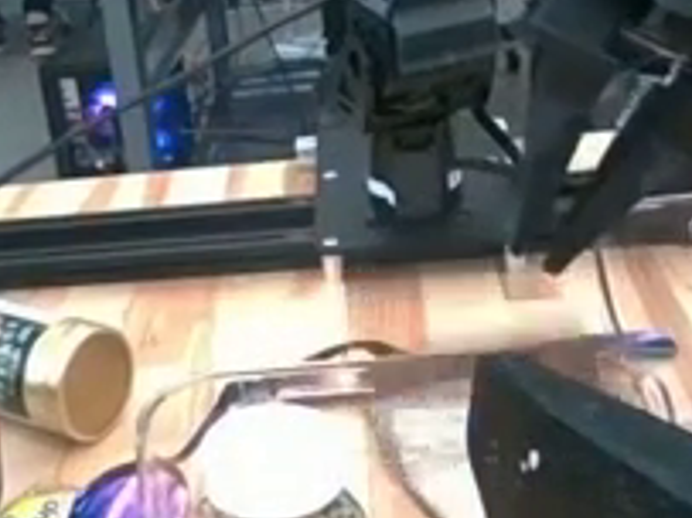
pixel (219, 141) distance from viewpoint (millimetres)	2584
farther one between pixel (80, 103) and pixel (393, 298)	pixel (80, 103)
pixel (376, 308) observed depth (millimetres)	657
